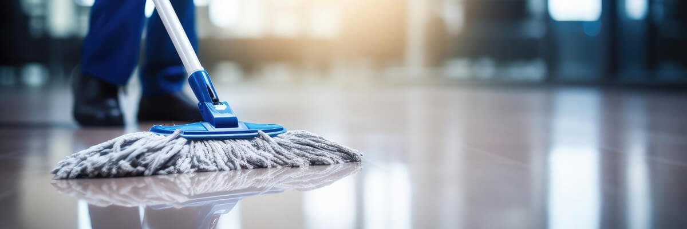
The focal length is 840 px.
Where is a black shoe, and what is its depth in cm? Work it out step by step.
Location: (168, 108)
Opposite edges: (138, 106), (200, 112)
Span in the image = sqrt((200 - 138)^2 + (112 - 106)^2) = 62 px
Real span: about 16.3 cm
Depth = focal length * real span / span in the image = 840 * 16.3 / 62 = 220.8 cm
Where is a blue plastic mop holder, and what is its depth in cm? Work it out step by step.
Location: (216, 117)
Opposite edges: (152, 126), (285, 130)
Span in the image = sqrt((285 - 152)^2 + (130 - 126)^2) = 133 px
Real span: about 22.9 cm
Depth = focal length * real span / span in the image = 840 * 22.9 / 133 = 144.6 cm
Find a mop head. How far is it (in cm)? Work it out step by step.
Location: (199, 154)
Opposite edges: (59, 163), (358, 152)
Span in the image = sqrt((358 - 59)^2 + (163 - 152)^2) = 299 px
Real span: about 47.9 cm
Depth = focal length * real span / span in the image = 840 * 47.9 / 299 = 134.6 cm
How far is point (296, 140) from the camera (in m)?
1.454
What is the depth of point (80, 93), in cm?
203.8
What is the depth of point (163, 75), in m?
2.187
